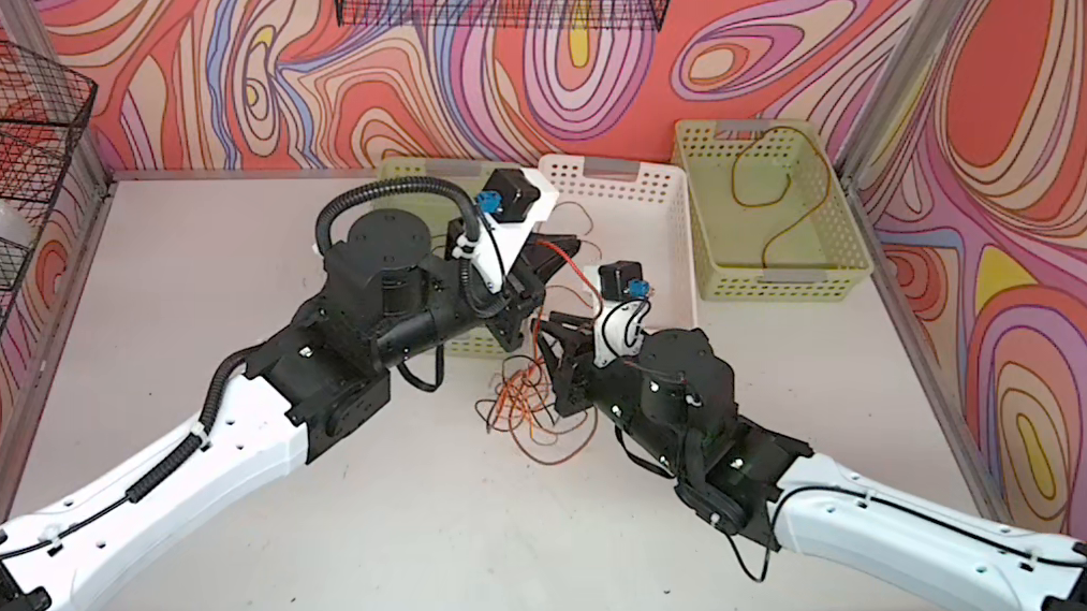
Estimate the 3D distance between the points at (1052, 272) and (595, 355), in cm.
56.1
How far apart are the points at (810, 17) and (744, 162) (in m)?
0.244
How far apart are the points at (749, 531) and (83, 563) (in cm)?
47.0
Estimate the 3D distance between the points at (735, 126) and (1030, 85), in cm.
39.5
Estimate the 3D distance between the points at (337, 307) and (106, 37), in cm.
74.1
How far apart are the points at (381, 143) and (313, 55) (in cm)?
18.3
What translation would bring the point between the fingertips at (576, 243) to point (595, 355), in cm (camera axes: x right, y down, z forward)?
2.2, 10.0, 3.4
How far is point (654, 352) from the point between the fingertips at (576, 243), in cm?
11.3
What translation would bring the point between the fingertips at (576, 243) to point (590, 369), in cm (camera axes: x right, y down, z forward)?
1.9, 11.4, 4.0
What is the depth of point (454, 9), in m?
1.083
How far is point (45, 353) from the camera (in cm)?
107.3
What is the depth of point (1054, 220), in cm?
86.3
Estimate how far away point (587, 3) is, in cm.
106.6
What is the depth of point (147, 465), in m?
0.464
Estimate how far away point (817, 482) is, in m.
0.570
